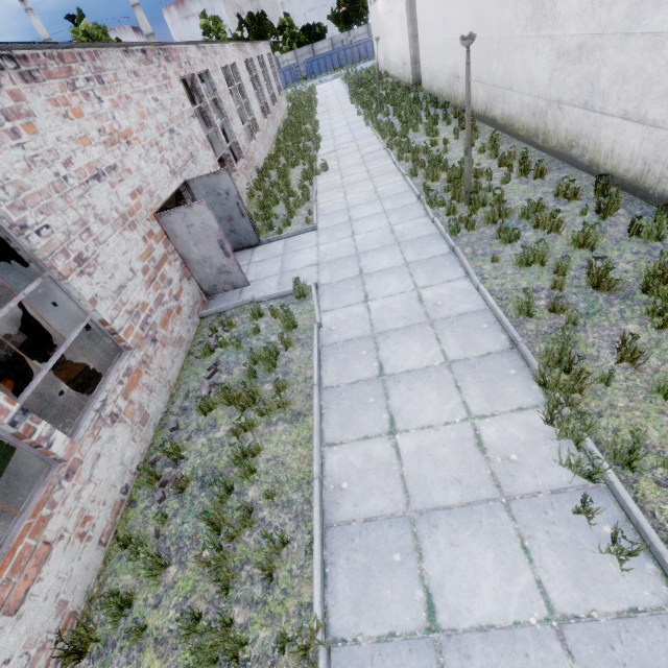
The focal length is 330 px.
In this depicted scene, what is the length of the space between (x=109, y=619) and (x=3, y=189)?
509 centimetres

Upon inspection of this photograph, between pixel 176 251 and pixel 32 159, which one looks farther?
pixel 176 251

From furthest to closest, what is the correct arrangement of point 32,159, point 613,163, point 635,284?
point 613,163, point 635,284, point 32,159

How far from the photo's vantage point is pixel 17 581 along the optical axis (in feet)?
10.9

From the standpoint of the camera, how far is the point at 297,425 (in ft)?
16.2

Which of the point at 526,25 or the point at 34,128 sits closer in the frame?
the point at 34,128

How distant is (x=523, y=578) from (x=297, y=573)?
2.20 m

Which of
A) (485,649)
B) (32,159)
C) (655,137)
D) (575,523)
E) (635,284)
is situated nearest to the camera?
(485,649)

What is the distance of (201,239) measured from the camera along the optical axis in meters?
7.38

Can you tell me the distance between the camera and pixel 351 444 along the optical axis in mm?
4492

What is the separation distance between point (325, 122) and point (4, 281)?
19026mm

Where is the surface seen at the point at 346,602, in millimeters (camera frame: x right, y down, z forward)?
(117, 2628, 3266)

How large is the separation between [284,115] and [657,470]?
33776mm

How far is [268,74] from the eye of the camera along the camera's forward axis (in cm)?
2664

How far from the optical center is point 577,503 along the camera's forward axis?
336 cm

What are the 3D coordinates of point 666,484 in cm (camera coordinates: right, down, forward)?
(327, 148, 328)

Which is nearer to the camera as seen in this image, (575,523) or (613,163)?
(575,523)

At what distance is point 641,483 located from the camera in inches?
131

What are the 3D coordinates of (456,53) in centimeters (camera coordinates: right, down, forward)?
(515, -1177, 1402)

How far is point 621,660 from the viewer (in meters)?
2.57

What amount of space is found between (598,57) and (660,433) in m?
7.90

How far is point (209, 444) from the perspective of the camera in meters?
5.12

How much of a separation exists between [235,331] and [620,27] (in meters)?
9.52
